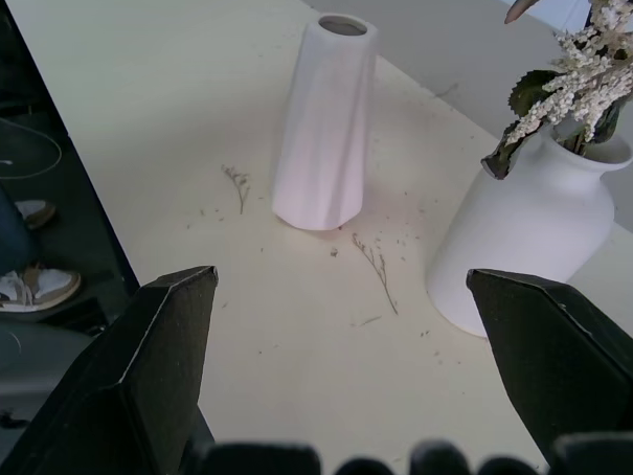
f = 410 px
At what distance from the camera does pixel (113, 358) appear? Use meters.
Approximately 0.060 meters.
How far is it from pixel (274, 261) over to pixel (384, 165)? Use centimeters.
Approximately 16.2 centimeters.
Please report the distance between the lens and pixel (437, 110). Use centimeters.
Approximately 50.2 centimeters.
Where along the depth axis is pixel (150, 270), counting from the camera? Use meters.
Approximately 0.286 meters.
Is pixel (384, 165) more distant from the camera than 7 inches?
Yes.
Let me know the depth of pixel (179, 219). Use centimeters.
Approximately 32.4 centimeters.
